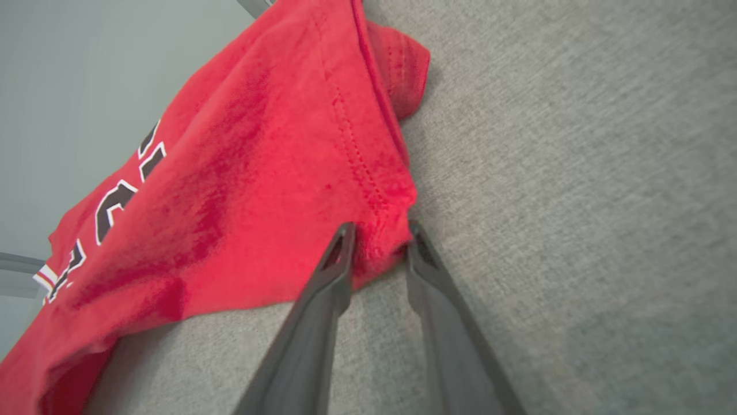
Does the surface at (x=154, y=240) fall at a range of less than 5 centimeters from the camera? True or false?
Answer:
false
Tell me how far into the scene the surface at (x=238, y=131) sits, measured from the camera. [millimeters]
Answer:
Around 122 millimeters.
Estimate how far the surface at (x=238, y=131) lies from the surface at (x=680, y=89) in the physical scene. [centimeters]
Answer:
Somewhere around 14.9 centimeters.
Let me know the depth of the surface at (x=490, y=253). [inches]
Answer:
3.4 inches.
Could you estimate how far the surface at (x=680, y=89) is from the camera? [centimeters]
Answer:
Maybe 7.3 centimeters.
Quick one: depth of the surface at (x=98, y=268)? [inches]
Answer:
Its depth is about 5.0 inches.
